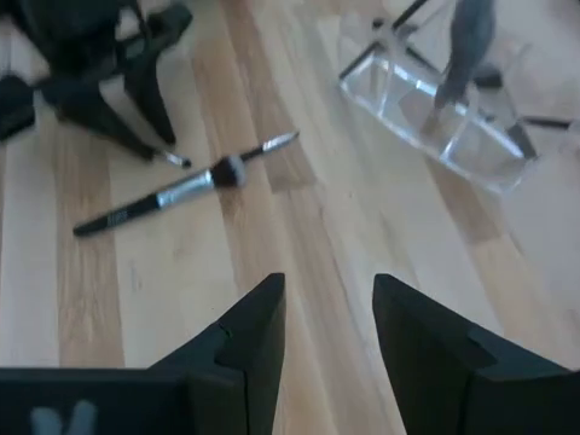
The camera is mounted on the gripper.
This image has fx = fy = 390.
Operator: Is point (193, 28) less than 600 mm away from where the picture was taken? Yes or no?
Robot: Yes.
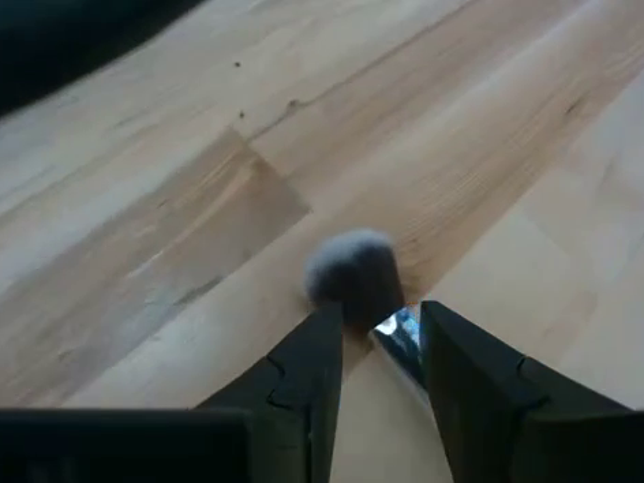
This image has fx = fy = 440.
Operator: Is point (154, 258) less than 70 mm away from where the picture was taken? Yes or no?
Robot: No.
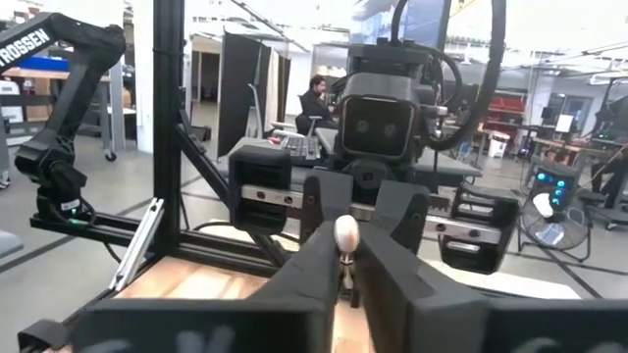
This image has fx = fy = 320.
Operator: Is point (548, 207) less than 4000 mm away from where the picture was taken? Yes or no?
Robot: Yes.
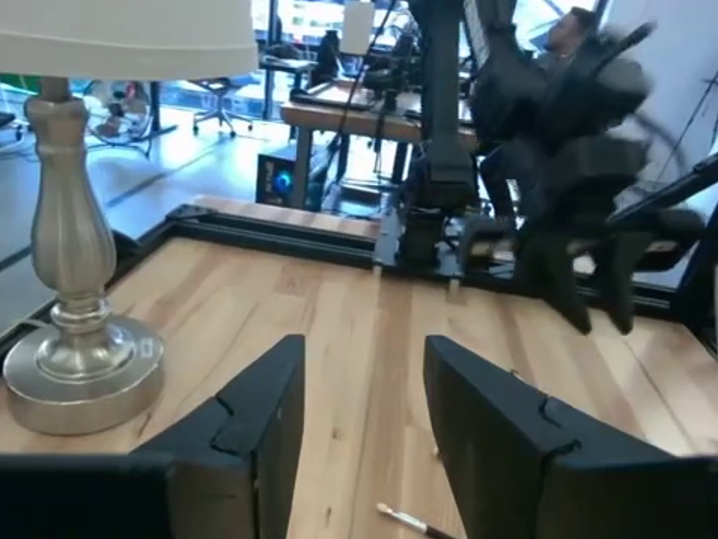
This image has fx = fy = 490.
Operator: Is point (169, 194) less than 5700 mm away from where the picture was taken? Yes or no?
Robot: Yes.
